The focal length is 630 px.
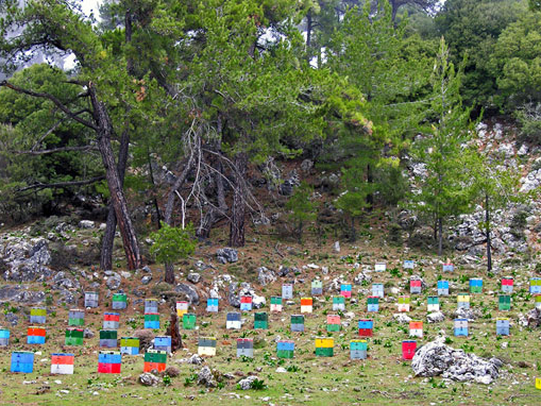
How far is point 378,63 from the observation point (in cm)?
3300

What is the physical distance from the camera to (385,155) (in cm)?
3495

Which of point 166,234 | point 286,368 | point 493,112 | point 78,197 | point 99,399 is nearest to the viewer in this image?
point 99,399

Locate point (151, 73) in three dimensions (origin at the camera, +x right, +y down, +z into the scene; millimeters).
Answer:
(-5239, -5681, 27692)

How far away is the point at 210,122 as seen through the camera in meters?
28.9

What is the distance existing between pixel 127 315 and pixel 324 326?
7.28 metres

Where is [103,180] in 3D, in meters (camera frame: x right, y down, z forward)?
(-7.84, -1.07, 29.51)

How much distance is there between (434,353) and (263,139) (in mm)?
13836

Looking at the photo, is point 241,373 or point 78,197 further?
point 78,197

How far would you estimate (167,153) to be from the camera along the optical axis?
2794cm

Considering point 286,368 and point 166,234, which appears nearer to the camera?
point 286,368

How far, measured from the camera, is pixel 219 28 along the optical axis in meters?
25.0

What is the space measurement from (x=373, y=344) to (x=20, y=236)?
18909mm

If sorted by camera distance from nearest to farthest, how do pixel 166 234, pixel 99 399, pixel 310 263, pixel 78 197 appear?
1. pixel 99 399
2. pixel 166 234
3. pixel 310 263
4. pixel 78 197

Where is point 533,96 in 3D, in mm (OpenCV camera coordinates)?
(16976, -6910, 41243)

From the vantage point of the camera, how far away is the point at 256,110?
86.3 ft

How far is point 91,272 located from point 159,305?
3.99m

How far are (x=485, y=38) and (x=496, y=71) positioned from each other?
3.84 meters

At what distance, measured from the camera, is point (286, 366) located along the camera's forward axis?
1658cm

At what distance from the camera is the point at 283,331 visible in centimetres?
2101

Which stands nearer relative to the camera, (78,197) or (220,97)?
(220,97)

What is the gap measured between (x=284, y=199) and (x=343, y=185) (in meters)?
5.27

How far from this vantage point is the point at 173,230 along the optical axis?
23.4m
